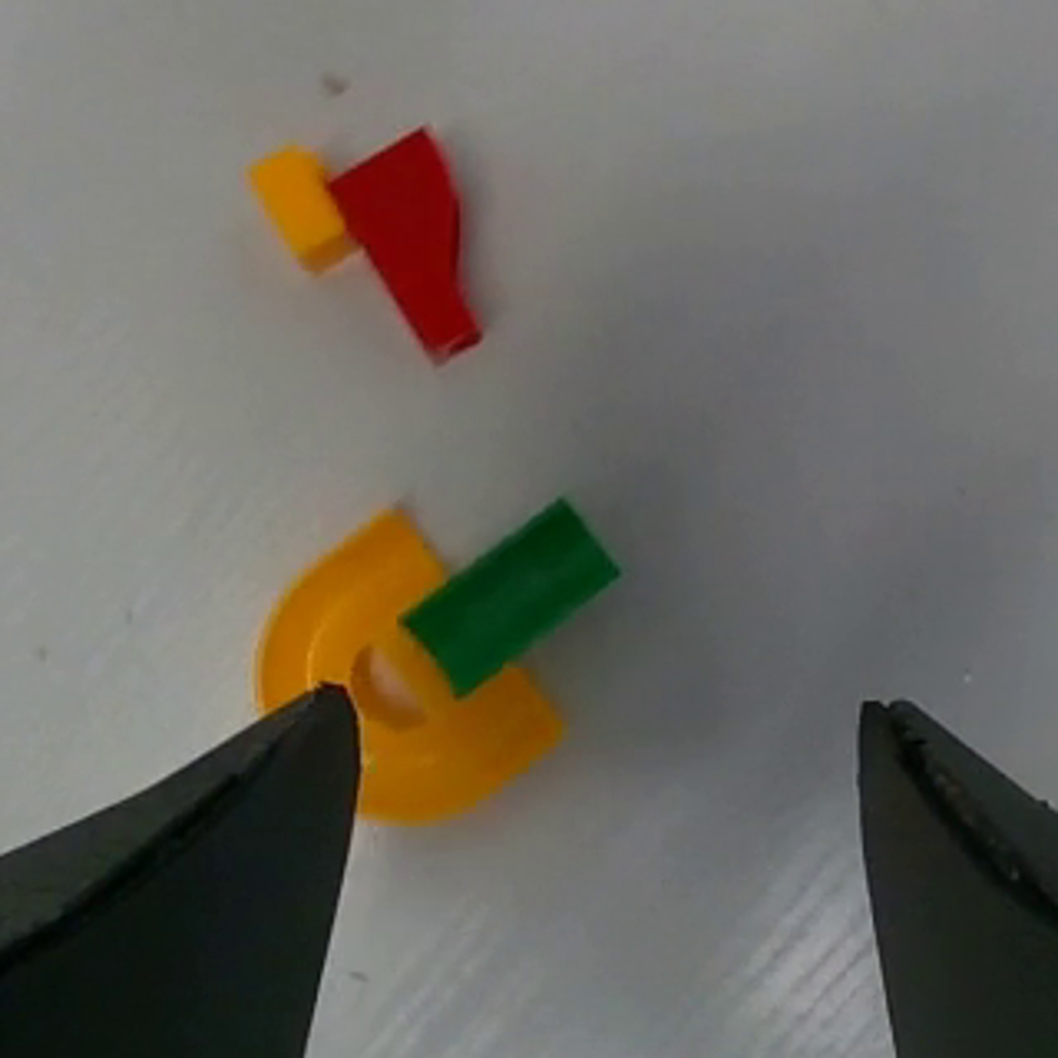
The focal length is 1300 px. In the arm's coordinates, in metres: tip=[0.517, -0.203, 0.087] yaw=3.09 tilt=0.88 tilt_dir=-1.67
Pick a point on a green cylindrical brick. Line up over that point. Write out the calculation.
Green cylindrical brick: at (547, 570)
Where the gripper would land: (600, 672)
Error right in the picture ≈ -0.009 m
Error up in the picture ≈ 0.018 m
Picture right, in the arm's axes = (cos(yaw), sin(yaw)) = (cos(3.09), sin(3.09)) = (-0.999, 0.052)
Picture up, in the arm's axes = (-sin(yaw), cos(yaw)) = (-0.052, -0.999)
Move = error right × picture right + error up × picture up = -0.009 × (-0.999, 0.052) + 0.018 × (-0.052, -0.999) = (0.008, -0.018) m
New position = tip + move = (0.517, -0.203) + (0.008, -0.018) = (0.525, -0.221) m
Distance to move = √(0.008² + (-0.018)²) = 0.01970 m
Lined up before the move (within 0.02 m)? 0.01970 < 0.02, so yes
